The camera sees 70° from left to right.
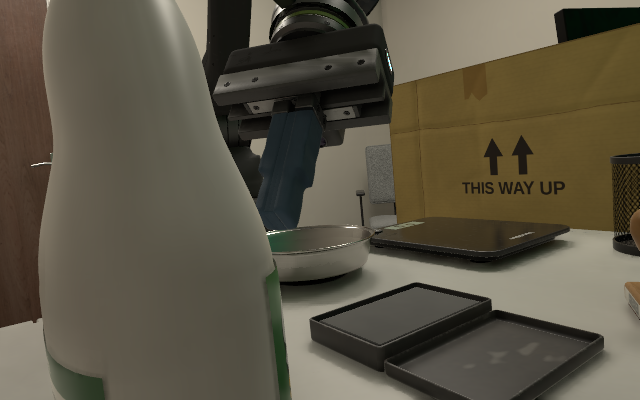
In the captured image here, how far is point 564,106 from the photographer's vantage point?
0.68 meters

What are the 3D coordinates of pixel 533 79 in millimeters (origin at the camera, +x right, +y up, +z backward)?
(334, 189, -714)

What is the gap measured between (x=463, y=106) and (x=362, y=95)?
0.59 metres

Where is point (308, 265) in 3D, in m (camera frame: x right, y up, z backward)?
(-0.011, -0.061, -0.427)

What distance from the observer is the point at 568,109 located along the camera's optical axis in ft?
2.23

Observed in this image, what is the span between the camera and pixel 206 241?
9.5cm

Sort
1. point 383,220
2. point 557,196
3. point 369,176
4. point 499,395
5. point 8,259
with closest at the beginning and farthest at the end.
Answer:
point 499,395 → point 557,196 → point 8,259 → point 383,220 → point 369,176

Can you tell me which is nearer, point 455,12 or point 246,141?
point 246,141

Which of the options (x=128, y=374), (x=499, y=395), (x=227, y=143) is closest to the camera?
(x=128, y=374)

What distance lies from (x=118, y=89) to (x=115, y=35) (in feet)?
0.05

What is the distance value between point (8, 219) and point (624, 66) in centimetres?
259.6

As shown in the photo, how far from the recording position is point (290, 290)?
0.44 m

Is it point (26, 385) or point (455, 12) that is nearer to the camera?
point (26, 385)

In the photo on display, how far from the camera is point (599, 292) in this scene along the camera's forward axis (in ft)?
1.17

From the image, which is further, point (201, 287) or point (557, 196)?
point (557, 196)

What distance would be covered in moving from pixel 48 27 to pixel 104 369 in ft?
0.28

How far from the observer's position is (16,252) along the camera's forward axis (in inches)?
90.74

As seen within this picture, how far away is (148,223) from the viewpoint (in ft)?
0.30

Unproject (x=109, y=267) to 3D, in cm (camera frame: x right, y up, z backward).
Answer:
(-4.1, -1.3, -8.9)

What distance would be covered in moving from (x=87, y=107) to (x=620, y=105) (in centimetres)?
70.6

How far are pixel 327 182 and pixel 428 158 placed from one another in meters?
2.54

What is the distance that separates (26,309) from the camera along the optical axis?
7.660 feet

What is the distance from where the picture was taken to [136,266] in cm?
8.9
